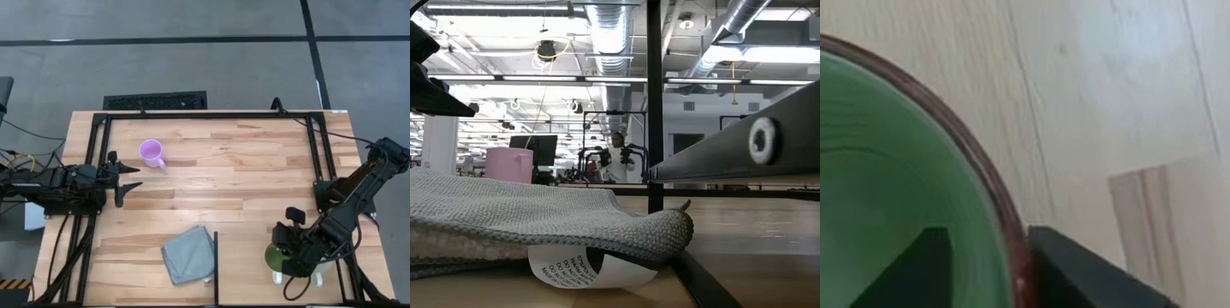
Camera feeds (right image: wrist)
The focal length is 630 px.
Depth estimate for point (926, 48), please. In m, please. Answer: 0.193 m
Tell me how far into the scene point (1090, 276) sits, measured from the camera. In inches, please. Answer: 3.4 in
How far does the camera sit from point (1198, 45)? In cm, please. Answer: 25.2 cm
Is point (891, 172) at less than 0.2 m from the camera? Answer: Yes
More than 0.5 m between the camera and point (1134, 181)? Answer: No
